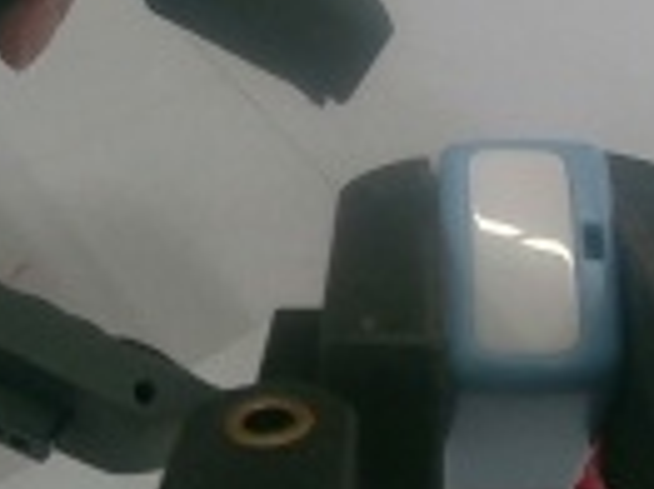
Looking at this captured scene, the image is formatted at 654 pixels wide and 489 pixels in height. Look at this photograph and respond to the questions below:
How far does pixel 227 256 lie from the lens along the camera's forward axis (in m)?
0.27

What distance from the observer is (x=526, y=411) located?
0.285 ft

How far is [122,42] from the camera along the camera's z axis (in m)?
0.34

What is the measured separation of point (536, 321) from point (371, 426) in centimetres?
1.8

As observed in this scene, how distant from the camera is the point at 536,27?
325 mm

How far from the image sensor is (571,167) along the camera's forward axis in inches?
3.67

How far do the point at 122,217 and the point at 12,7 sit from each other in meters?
0.10

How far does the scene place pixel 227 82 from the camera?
12.72 inches

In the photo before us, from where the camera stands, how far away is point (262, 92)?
319 millimetres

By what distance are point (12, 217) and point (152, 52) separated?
7.4 cm

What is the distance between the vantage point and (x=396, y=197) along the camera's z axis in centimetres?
9.6

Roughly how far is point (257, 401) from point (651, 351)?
0.03m

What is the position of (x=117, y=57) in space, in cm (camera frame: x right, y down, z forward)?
(-6.4, -5.8, 33.9)

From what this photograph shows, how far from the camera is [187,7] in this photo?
18.6 cm

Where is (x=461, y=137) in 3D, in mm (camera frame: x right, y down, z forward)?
(37, -30, 294)

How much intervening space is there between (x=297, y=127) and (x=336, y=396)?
235 mm

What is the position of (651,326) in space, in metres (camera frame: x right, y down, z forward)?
(0.024, 0.006, 0.078)
